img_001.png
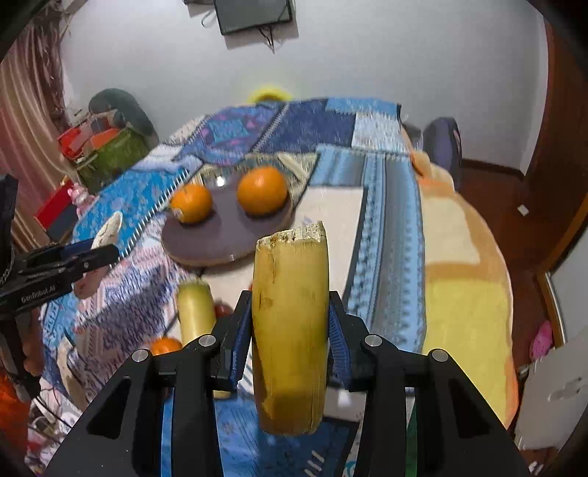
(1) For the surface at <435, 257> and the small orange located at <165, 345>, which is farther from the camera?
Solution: The surface at <435, 257>
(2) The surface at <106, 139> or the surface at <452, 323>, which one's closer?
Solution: The surface at <452, 323>
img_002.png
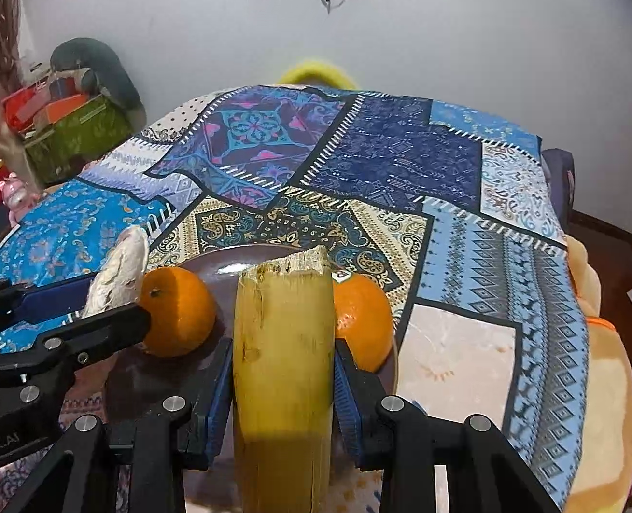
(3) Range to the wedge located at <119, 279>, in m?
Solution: About 0.114 m
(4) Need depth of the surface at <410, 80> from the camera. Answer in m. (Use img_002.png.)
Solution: About 0.986 m
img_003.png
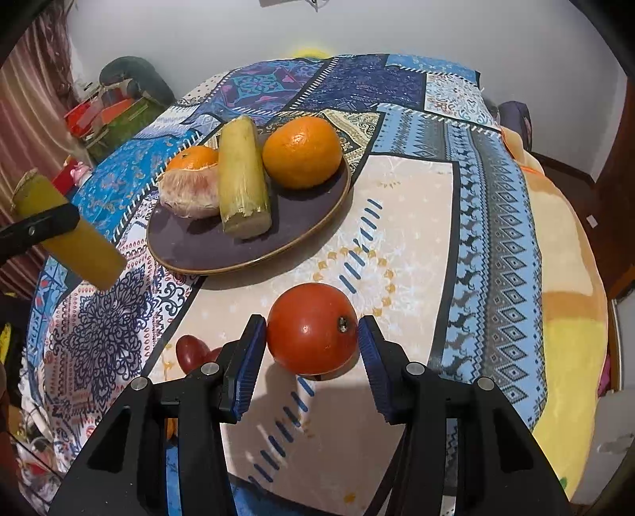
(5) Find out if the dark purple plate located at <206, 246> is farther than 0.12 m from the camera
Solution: Yes
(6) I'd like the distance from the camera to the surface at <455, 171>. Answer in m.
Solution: About 0.192 m
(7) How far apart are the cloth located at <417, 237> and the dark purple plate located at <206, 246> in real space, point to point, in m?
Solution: About 0.160 m
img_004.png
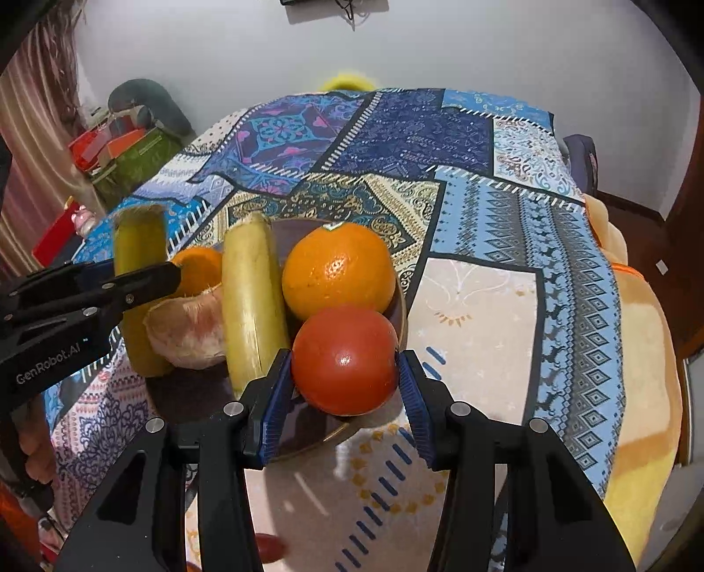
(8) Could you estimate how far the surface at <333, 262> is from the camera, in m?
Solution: About 0.137 m
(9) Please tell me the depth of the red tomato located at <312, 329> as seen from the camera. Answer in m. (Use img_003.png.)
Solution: About 0.105 m
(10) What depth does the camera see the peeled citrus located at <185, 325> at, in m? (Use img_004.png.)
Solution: About 0.140 m
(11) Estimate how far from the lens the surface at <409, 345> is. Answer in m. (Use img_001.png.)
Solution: About 0.170 m
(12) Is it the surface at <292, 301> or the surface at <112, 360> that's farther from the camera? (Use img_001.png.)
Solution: The surface at <112, 360>
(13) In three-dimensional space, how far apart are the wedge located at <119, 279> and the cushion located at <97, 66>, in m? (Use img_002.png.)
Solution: About 1.500 m
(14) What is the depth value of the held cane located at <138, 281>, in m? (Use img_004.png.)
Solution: About 0.106 m
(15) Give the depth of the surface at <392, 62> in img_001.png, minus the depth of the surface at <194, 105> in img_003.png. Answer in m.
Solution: 0.471 m
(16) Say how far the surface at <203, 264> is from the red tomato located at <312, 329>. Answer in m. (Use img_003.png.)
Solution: About 0.099 m
